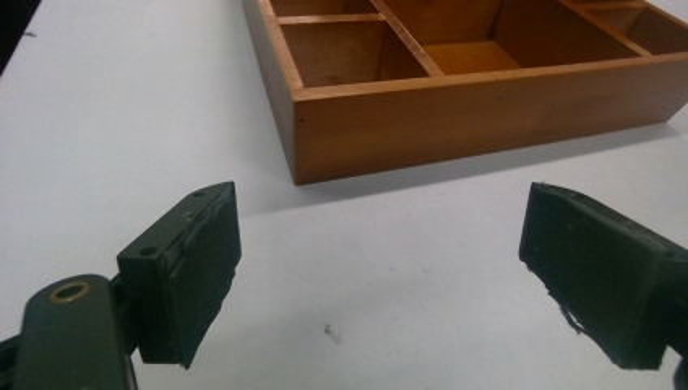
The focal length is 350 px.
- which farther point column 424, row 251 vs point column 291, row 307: point column 424, row 251
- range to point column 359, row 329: 0.13 m
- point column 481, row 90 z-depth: 0.16 m
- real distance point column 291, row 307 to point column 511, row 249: 0.10 m
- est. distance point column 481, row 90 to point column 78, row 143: 0.20 m
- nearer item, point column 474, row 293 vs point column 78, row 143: point column 474, row 293
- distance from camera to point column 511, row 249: 0.16 m
